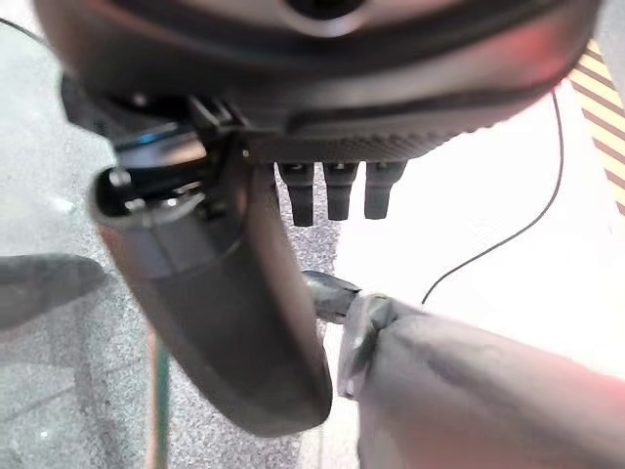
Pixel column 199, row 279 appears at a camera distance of 6.8 cm.
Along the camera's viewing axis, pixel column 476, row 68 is 5.4 cm out.
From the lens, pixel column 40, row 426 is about 46.7 cm away.
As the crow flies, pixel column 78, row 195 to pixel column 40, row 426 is 38.3 cm.
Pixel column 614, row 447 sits 7.4 cm from the camera.
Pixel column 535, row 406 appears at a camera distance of 9.4 cm.
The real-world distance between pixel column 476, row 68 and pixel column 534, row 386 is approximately 10.2 cm.
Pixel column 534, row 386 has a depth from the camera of 10.0 cm.
